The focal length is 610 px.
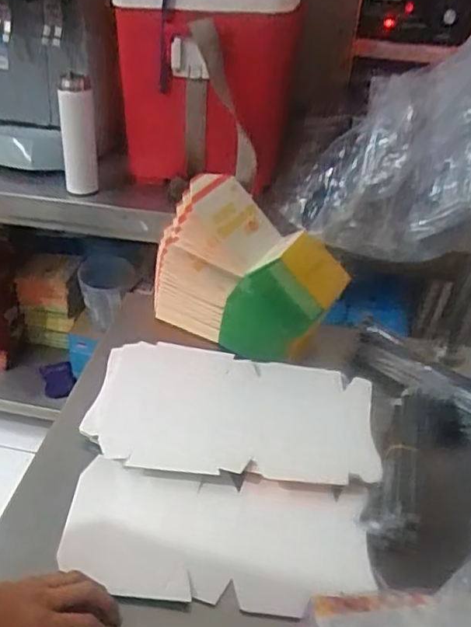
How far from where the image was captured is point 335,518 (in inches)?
25.93

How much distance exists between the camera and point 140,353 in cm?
83.7

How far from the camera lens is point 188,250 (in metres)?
0.859

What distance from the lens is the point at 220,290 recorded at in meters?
0.863

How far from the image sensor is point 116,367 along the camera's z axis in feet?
2.693

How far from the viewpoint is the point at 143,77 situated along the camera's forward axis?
1270 millimetres

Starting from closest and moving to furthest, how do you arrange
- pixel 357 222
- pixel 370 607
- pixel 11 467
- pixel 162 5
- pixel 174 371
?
pixel 370 607
pixel 357 222
pixel 174 371
pixel 162 5
pixel 11 467

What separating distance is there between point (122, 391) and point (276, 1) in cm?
83.2

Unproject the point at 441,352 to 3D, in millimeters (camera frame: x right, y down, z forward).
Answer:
(298, 65, 939)

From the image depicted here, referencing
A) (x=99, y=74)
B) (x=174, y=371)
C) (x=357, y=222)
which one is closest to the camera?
(x=357, y=222)

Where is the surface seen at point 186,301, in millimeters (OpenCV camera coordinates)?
(-75, -12, 901)

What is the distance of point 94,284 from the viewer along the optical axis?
5.900 ft

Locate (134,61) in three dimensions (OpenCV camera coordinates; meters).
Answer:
(-0.204, -0.475, 1.262)

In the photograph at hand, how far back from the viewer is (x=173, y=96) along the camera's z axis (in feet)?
4.176

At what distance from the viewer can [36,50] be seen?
52.82 inches

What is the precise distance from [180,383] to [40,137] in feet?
2.833

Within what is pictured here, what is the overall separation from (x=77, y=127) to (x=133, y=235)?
0.753ft

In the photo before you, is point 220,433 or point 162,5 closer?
point 220,433

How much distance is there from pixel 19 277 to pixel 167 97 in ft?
2.770

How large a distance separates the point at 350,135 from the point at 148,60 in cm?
70.3

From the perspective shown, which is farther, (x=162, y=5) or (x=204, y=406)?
(x=162, y=5)

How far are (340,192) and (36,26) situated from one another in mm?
928

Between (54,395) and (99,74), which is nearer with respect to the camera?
(99,74)
